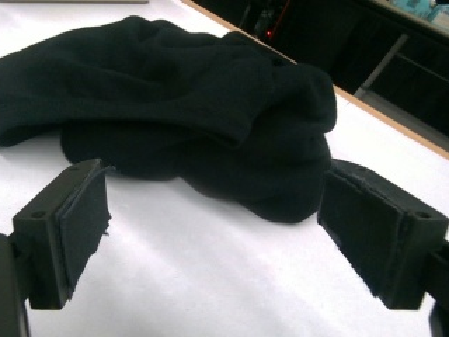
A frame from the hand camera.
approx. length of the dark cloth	8.5 inches.
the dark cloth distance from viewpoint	6.3 inches.
